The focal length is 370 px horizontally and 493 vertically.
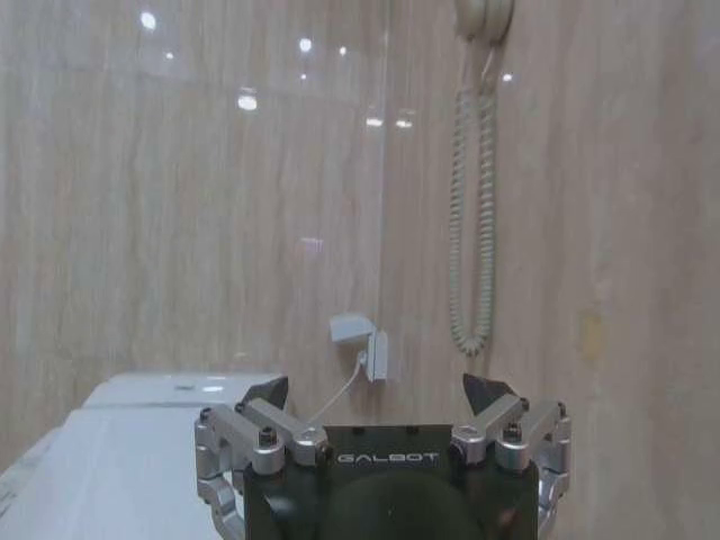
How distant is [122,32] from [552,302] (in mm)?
1164

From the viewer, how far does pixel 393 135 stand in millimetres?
1019

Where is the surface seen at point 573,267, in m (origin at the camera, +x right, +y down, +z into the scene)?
(0.177, -0.008, 0.316)

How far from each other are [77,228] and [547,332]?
111.1 centimetres

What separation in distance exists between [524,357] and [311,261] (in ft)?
2.432

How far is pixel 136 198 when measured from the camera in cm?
97.3

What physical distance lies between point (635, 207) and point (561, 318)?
0.096m

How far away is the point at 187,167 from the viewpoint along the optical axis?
999mm

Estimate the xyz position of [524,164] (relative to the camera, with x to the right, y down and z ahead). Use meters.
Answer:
(0.168, -0.091, 0.391)

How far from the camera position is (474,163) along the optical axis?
1.681 ft

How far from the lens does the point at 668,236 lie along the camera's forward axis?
232mm

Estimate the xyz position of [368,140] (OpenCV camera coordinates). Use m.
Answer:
(0.003, -0.306, 1.076)

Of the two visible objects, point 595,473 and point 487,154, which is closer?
point 595,473

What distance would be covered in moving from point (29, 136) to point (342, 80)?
0.823m

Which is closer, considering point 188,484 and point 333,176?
point 188,484

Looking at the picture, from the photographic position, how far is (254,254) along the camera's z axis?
1022mm

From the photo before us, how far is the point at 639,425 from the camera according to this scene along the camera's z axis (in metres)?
0.248

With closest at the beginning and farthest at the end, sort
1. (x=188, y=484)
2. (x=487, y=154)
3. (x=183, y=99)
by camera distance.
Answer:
(x=487, y=154)
(x=188, y=484)
(x=183, y=99)

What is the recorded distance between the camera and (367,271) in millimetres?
1057

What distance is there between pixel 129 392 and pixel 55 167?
0.558 m

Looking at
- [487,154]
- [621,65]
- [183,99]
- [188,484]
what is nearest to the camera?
[621,65]

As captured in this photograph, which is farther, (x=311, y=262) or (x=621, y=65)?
(x=311, y=262)

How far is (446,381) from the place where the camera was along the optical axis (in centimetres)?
58.8
